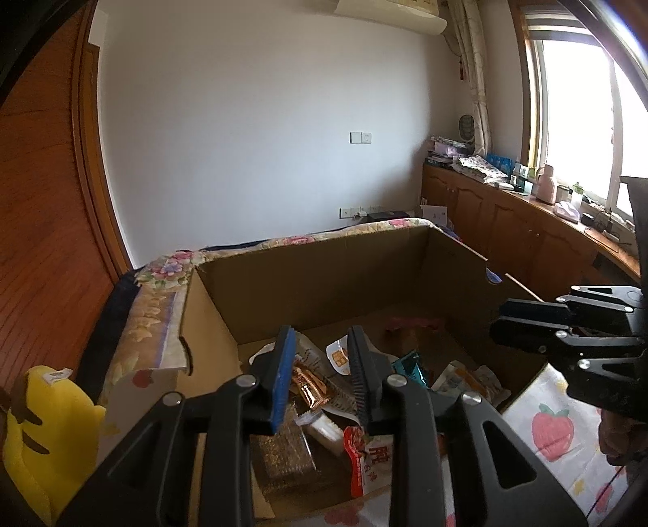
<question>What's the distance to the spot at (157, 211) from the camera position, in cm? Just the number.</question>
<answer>150.7</answer>
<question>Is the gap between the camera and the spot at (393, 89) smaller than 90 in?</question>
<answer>Yes.</answer>
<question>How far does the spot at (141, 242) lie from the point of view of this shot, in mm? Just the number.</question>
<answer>1576</answer>
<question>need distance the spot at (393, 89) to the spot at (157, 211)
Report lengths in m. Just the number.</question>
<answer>1.984</answer>
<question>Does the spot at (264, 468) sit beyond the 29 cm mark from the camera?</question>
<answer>No.</answer>
